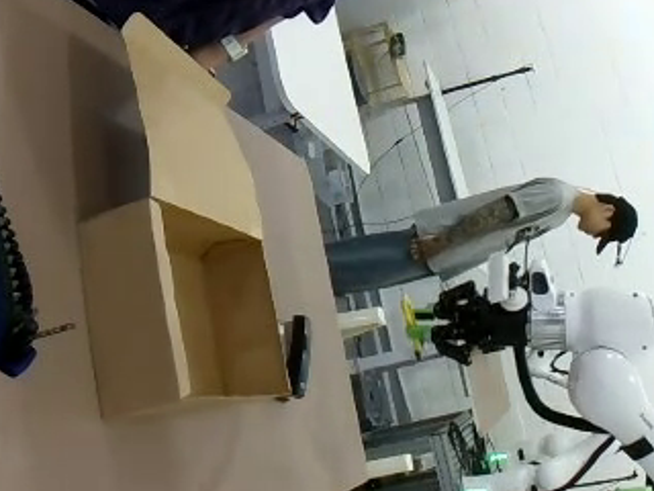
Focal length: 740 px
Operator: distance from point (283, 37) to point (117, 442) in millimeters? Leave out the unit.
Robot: 985
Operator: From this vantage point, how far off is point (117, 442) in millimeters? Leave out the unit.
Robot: 633
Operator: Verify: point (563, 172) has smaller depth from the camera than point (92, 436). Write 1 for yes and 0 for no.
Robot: 0
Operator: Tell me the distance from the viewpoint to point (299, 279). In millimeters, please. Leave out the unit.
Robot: 1189
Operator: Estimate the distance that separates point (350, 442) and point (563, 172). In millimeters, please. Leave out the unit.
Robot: 3380
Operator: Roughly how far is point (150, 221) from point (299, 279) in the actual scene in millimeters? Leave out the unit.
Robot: 568
